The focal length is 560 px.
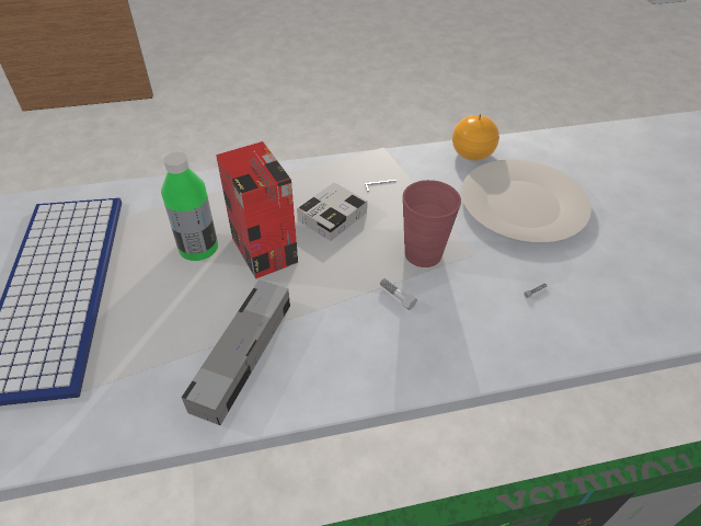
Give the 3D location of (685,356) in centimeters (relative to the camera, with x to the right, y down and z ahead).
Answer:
(43.4, 12.2, 73.1)

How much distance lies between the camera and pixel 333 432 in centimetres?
67.0

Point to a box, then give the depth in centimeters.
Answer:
[259, 207], 72.1 centimeters

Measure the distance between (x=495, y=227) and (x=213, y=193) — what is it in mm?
462

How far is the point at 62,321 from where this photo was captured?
732mm

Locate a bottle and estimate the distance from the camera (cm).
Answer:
(188, 209), 76.1 cm

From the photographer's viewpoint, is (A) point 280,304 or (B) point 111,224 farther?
(B) point 111,224

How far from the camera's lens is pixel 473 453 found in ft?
4.414

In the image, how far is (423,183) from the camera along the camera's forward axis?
31.27 inches

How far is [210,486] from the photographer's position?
4.213 ft

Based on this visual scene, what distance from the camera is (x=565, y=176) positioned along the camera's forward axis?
955mm

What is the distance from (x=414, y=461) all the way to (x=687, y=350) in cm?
75.1

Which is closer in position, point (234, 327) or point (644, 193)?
point (234, 327)

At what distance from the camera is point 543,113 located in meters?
2.374

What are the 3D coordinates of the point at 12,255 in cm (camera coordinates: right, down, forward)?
(-50.1, -1.1, 83.4)

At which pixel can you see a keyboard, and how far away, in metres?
(55,299), 0.756 metres

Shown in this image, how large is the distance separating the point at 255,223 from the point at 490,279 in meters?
0.343

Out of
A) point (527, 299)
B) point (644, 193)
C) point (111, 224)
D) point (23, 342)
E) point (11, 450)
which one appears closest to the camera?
point (11, 450)

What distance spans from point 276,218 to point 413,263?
0.216 meters

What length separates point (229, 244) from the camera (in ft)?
2.805
